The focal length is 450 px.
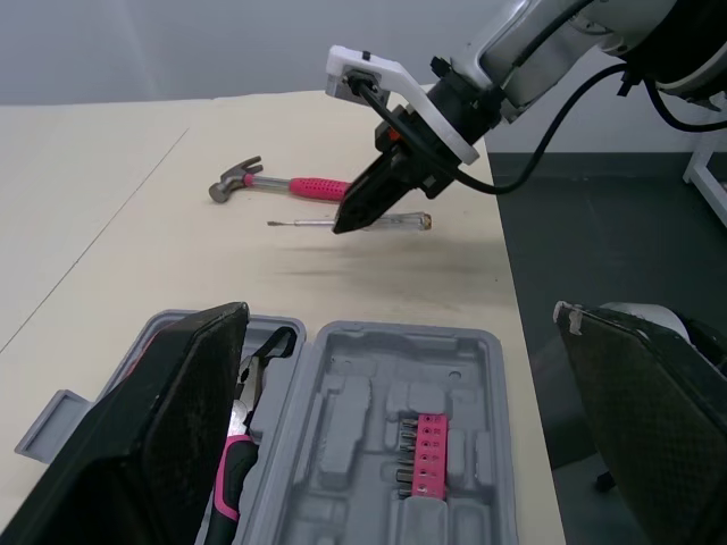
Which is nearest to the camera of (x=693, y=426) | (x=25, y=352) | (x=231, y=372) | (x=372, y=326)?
(x=693, y=426)

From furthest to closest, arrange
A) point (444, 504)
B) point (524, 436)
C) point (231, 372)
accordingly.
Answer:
point (524, 436), point (444, 504), point (231, 372)

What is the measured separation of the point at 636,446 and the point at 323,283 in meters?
0.30

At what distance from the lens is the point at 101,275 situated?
401 mm

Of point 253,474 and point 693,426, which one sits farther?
point 253,474

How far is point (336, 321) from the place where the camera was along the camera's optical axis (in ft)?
0.99

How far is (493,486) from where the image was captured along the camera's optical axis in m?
0.22

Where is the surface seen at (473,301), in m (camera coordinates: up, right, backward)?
(-0.020, 0.080, -0.338)

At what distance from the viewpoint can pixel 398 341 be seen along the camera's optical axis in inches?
11.57

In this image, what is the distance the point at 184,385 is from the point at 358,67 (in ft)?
0.79

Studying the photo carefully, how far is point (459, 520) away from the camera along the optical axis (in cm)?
22.1

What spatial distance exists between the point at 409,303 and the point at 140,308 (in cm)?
21.9

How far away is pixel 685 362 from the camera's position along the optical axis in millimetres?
68

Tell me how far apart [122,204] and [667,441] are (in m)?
0.53

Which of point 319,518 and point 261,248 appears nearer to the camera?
point 319,518

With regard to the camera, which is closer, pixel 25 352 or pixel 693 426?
pixel 693 426

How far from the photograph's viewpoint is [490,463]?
227 mm

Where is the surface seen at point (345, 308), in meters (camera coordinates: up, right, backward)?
(-0.025, -0.017, -0.344)

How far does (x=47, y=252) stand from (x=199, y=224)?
0.492 feet

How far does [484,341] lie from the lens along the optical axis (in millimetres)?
281

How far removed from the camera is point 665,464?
0.07 meters

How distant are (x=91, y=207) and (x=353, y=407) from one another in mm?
404

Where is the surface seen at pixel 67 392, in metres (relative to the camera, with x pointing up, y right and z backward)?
(-0.070, -0.179, -0.264)
